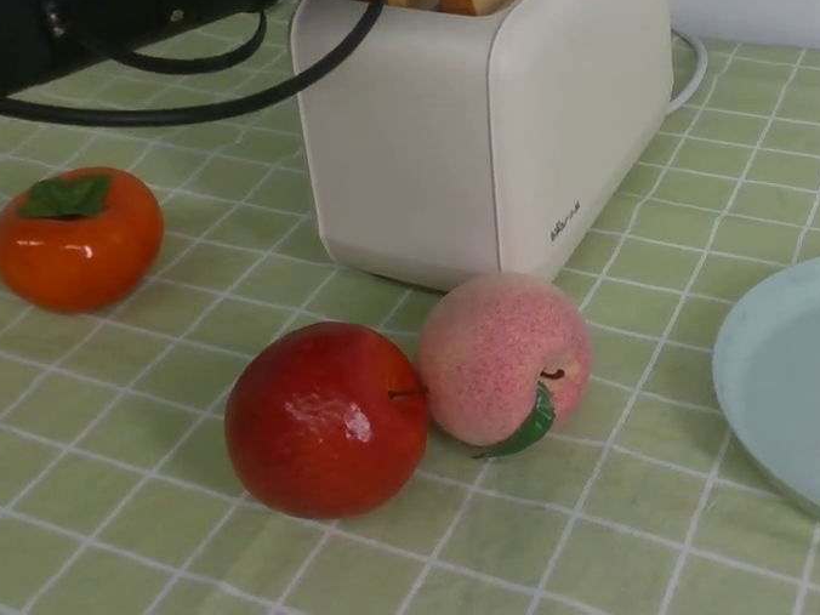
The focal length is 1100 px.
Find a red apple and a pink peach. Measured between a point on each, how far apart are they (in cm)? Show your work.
Red apple: pixel (325, 406), depth ≈ 43.7 cm
Pink peach: pixel (502, 340), depth ≈ 46.2 cm
Offset in the image plane ≈ 7.3 cm
Depth offset = 46.2 − 43.7 = 2.5 cm
Straight-line distance = √(offset in the image plane² + depth offset²) = √(7.3² + 2.5²) = 7.7 cm
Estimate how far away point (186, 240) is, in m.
0.66
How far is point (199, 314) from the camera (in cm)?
60.3
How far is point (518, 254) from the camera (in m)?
0.54
